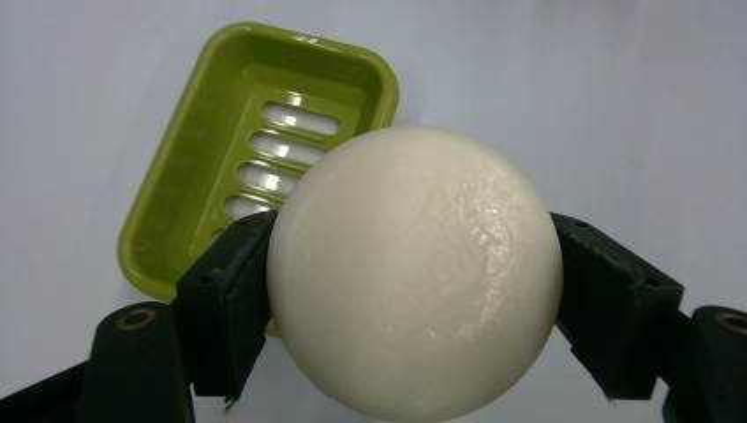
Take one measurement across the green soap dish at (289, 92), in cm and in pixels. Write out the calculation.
Real size: about 12.2 cm
Opposite edges: (125, 220), (346, 44)
Apparent size = sqrt((346 - 125)^2 + (220 - 44)^2) = 283 px
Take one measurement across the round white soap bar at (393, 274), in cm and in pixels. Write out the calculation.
Real size: about 6.1 cm
Opposite edges: (268, 274), (561, 274)
Apparent size = 561 - 268 = 293 px
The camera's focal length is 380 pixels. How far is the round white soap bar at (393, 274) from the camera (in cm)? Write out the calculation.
Distance from the camera = focal length * real size / apparent size = 380 * 6.1 / 293 = 7.9 cm
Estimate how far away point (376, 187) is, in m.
0.077
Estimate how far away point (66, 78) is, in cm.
21.5
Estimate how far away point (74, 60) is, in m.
0.218
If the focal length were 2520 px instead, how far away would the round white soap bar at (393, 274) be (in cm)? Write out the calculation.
Distance from the camera = focal length * real size / apparent size = 2520 * 6.1 / 293 = 52.5 cm
